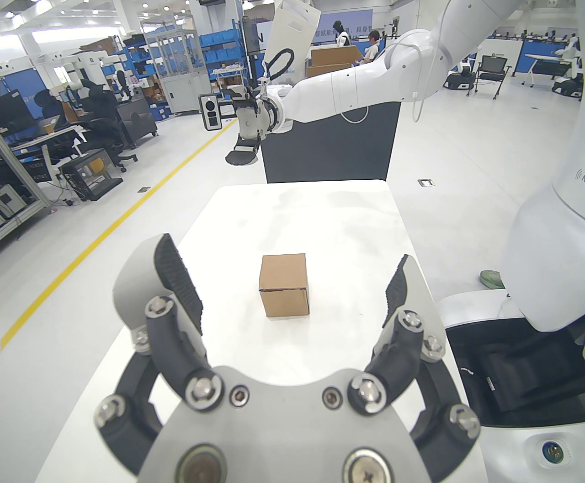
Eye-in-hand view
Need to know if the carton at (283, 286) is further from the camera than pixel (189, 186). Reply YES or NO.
NO.
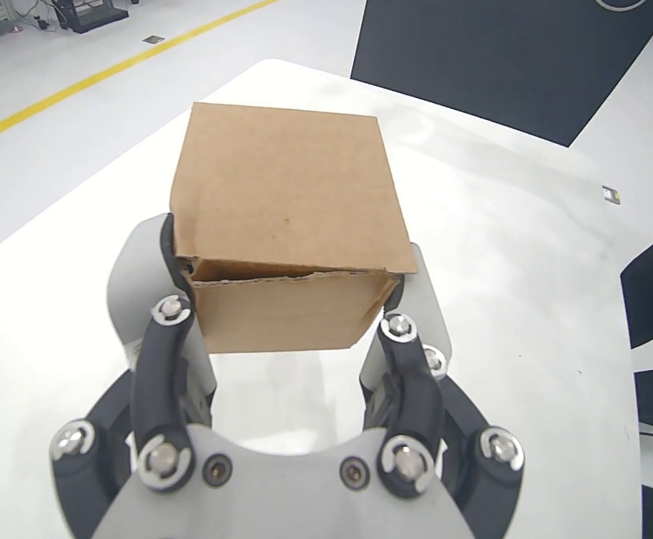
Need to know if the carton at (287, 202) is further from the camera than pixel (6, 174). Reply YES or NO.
NO.
